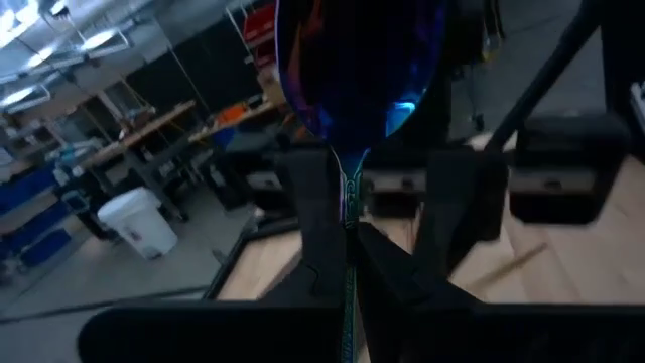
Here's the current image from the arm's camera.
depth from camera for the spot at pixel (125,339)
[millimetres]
The depth is 35 millimetres.

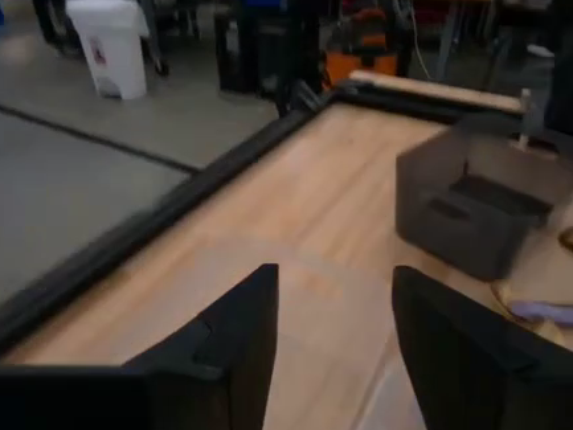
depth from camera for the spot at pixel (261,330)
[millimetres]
The depth is 80 millimetres.

